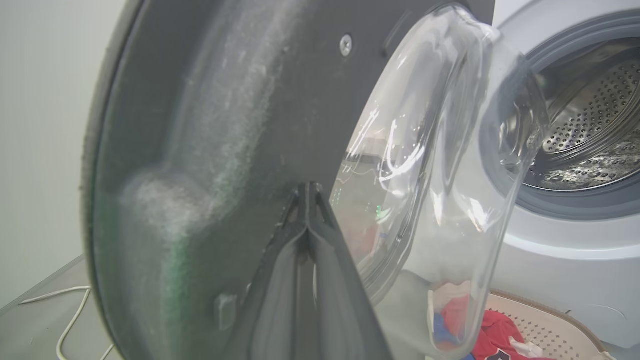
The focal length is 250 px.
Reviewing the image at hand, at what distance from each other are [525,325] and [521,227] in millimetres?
213

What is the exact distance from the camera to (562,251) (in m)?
0.458

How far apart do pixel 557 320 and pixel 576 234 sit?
0.583 ft

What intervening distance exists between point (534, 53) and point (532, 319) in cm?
51.0

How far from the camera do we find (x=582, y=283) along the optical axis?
46.0cm

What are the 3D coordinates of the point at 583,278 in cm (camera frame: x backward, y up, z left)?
(-45.4, -20.8, -52.7)

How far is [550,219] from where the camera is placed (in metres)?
0.448

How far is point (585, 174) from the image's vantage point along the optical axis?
1.358 feet

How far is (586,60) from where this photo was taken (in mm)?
326

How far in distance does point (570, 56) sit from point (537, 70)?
4.3 centimetres

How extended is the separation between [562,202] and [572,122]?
0.154 metres

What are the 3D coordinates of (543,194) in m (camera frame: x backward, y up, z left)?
(-0.453, -0.040, -0.433)

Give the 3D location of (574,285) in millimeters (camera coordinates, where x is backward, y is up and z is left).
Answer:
(-470, -228, -525)

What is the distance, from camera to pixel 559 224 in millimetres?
444

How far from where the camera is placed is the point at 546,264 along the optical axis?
475mm

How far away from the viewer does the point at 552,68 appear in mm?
352

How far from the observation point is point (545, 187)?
0.452 m

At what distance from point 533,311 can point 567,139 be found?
1.130 feet
